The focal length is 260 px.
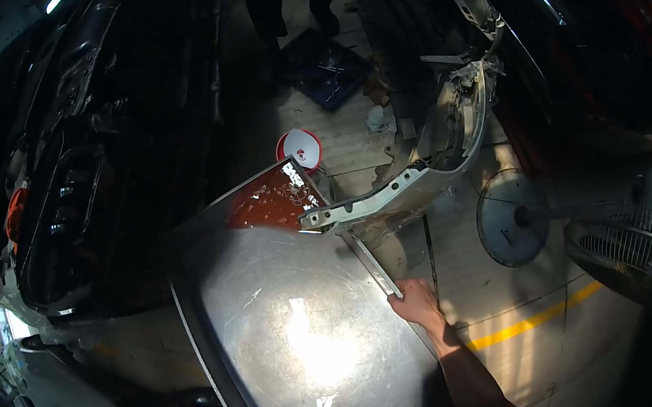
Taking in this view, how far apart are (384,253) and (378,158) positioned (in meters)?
0.418

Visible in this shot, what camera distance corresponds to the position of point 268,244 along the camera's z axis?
683mm

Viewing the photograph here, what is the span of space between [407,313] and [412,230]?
69.0cm

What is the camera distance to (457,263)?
100.6 cm

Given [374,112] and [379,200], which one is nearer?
[379,200]

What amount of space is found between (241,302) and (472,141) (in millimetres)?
702

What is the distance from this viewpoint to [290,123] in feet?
3.909

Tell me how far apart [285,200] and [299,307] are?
0.289m

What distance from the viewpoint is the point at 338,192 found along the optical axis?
1.111 m

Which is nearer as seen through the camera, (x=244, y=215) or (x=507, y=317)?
(x=244, y=215)

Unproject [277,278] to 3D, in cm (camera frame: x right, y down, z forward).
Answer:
(-12.3, 19.2, 62.4)

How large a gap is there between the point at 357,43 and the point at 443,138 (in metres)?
0.794

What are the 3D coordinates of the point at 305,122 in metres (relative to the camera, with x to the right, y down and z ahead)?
(-0.097, -0.386, 1.170)

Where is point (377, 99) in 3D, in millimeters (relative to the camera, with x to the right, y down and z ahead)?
(237, -479, 1083)

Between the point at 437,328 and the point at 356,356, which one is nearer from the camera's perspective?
the point at 437,328

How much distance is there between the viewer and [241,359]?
0.527 m

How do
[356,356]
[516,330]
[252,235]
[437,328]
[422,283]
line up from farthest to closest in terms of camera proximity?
[516,330] > [252,235] > [356,356] > [422,283] > [437,328]

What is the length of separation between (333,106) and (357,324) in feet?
3.123

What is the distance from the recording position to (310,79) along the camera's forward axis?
1.166m

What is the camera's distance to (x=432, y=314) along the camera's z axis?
15.25 inches

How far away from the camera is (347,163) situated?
1.125 metres

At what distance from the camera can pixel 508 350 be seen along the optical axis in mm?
894

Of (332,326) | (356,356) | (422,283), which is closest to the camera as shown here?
(422,283)
